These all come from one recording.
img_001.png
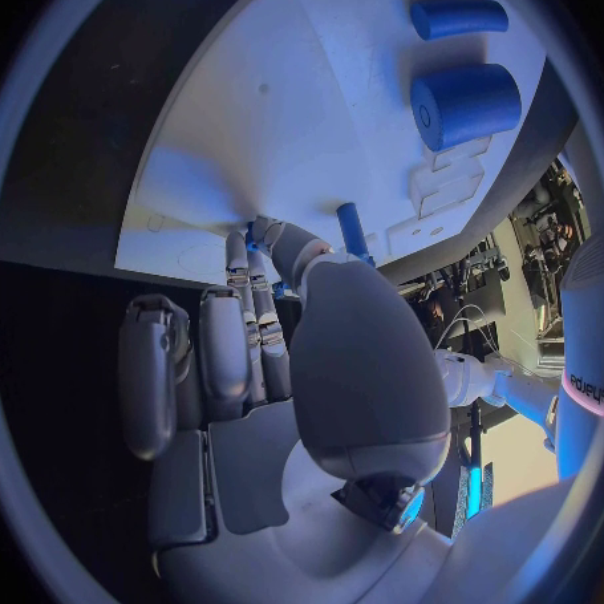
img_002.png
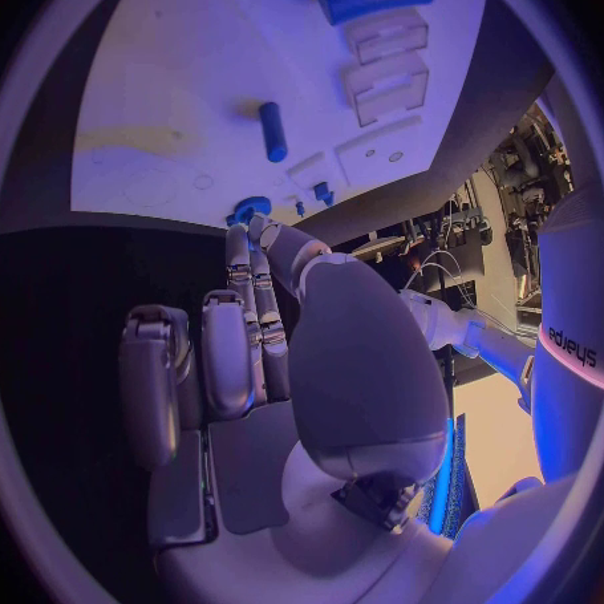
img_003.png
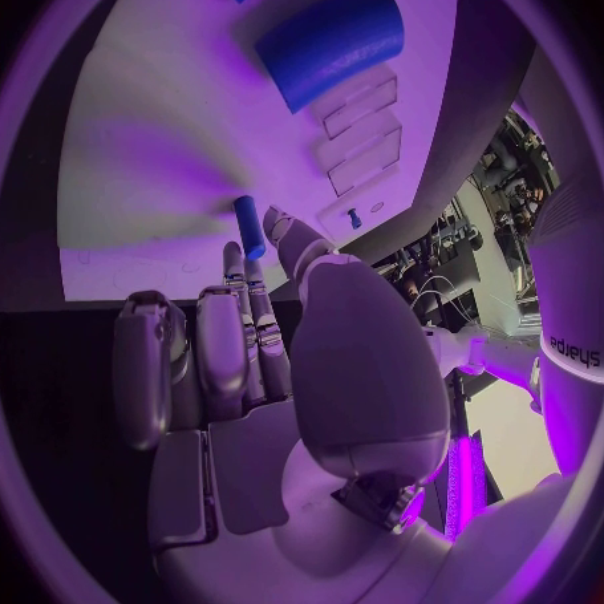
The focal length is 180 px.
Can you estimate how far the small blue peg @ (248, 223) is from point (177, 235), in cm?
Measured point to point, point (177, 235) and the small blue peg @ (248, 223) are 7.4 cm apart.
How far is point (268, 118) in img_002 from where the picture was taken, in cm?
Along the camera's viewing axis, point (268, 118) in img_002 is 10.5 cm out.
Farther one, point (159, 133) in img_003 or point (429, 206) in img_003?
Between point (159, 133) in img_003 and point (429, 206) in img_003, the object deeper in the scene is point (429, 206) in img_003.
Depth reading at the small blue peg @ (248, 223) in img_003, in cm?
Relative to the camera, the small blue peg @ (248, 223) in img_003 sits at a depth of 12.0 cm.
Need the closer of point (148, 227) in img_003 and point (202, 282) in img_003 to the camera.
Between point (148, 227) in img_003 and point (202, 282) in img_003, the one that comes first in depth is point (148, 227) in img_003.
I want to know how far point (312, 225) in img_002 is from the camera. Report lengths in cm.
The depth of point (312, 225) in img_002 is 43.0 cm.
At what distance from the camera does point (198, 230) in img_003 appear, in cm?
Relative to the camera, point (198, 230) in img_003 sits at a depth of 14.1 cm.
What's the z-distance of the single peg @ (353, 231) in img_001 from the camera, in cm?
Measured from the camera, the single peg @ (353, 231) in img_001 is 12.5 cm away.
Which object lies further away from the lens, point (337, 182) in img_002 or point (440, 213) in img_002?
Depth comparison of point (337, 182) in img_002 and point (440, 213) in img_002: the farther is point (440, 213) in img_002.
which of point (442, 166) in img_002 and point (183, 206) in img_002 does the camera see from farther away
From the camera's viewpoint, the farther of point (442, 166) in img_002 and point (183, 206) in img_002 is point (442, 166) in img_002.
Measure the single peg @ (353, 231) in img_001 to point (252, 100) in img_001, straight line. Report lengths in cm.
The straight-line distance between the single peg @ (353, 231) in img_001 and point (252, 100) in img_001 is 9.5 cm.
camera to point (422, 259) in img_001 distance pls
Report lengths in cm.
The distance between the lens and point (422, 259) in img_001 is 39.1 cm.
